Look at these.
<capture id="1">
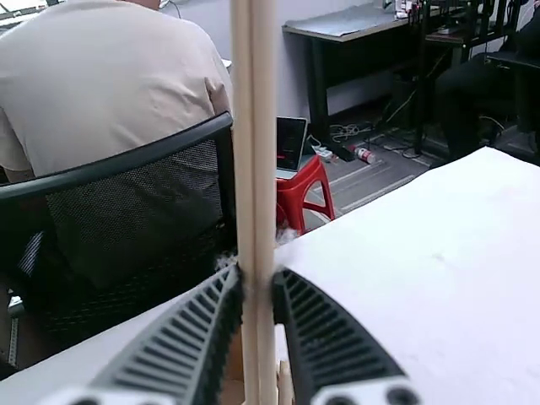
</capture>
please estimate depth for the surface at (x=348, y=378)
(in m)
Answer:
0.086 metres
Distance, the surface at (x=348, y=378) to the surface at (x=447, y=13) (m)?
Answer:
2.042 metres
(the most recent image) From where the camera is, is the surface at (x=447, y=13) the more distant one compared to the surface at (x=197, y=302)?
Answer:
yes
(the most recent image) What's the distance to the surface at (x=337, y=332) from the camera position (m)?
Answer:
0.099 metres
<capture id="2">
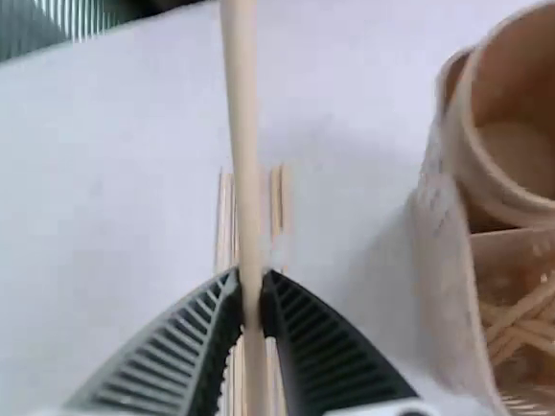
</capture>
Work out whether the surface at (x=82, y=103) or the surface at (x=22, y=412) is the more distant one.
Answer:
the surface at (x=82, y=103)
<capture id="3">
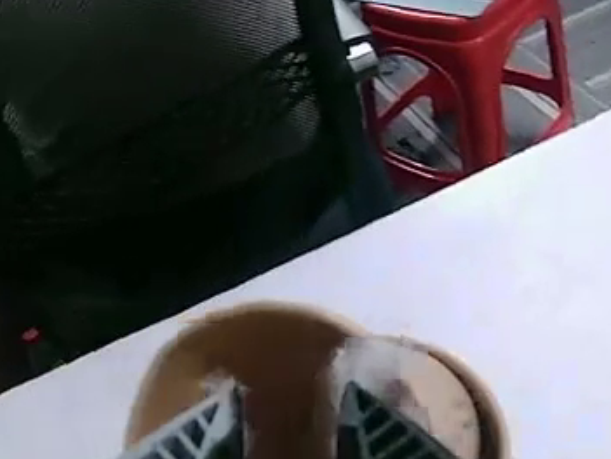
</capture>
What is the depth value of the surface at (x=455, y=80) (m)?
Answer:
1.312 metres
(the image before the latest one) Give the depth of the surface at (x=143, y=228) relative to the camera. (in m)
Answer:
0.349 metres
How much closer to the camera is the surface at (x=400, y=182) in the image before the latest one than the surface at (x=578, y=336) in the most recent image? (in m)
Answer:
0.114 metres
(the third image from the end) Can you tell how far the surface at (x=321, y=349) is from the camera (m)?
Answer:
0.094 metres
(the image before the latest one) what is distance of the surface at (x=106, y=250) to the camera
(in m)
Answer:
0.349 metres
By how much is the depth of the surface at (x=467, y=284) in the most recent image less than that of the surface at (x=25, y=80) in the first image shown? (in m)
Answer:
0.156 metres
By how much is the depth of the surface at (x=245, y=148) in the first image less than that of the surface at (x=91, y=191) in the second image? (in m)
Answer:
0.249 metres
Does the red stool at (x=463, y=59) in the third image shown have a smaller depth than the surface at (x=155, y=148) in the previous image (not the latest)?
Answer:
no
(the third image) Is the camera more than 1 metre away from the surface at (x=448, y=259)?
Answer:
no
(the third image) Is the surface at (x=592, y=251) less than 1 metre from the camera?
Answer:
yes
